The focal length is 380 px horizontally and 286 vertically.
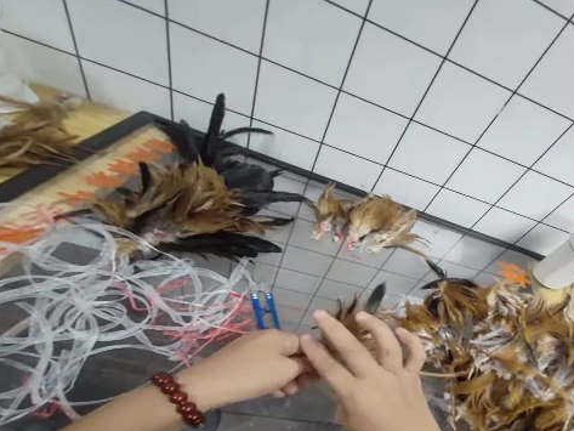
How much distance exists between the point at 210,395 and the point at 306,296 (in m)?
0.712

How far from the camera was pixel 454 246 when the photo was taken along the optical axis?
27.21 inches

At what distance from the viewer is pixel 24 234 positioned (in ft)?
1.573

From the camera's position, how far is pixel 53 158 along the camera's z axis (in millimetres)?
556

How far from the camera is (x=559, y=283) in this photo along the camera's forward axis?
1.752 ft

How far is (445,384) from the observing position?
0.358 meters

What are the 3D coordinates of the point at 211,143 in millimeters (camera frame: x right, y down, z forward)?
(-68, -93, 494)

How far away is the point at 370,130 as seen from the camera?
1.956 feet

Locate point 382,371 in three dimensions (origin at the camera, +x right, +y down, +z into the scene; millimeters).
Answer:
(67, 160, 279)

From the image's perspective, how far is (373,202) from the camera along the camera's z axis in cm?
56.6

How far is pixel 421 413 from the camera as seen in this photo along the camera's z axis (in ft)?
0.849

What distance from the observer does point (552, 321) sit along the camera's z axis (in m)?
0.350

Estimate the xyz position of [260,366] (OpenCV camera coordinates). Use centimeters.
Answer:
(-2.4, 14.2, 28.0)
